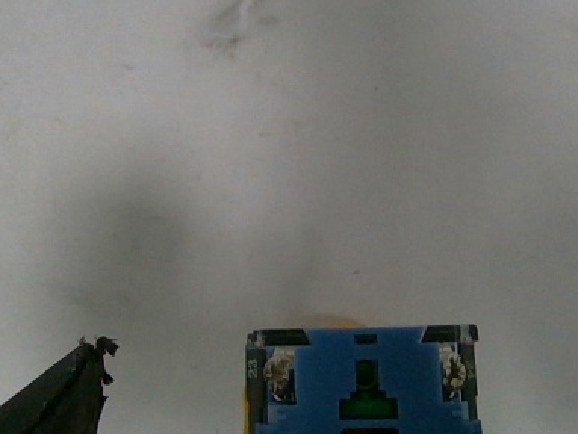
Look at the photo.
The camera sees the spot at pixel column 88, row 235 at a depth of 0.169 m.
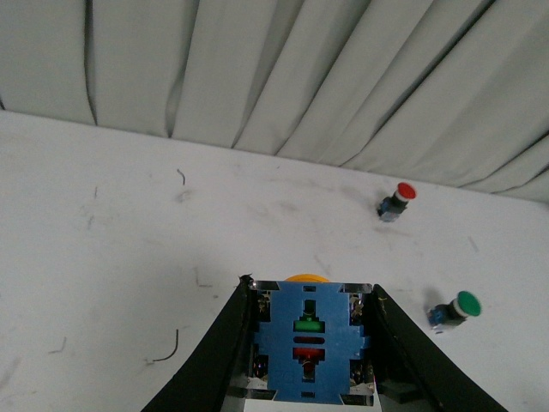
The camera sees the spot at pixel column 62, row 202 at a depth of 0.443 m.
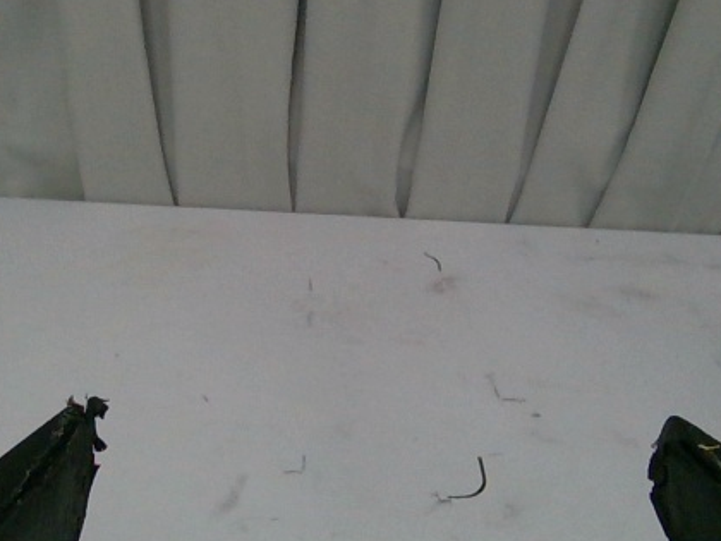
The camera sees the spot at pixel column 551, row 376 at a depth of 0.525 m.
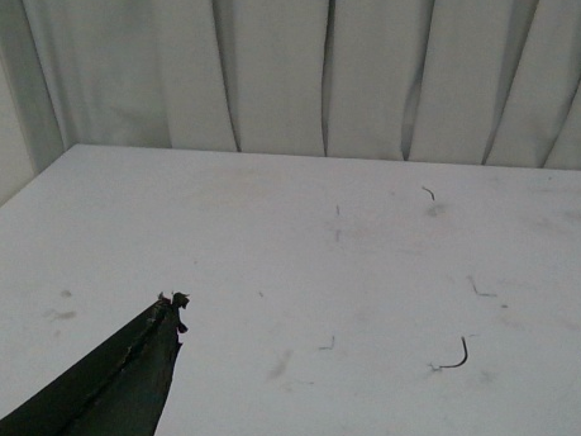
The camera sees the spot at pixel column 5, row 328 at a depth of 0.457 m.
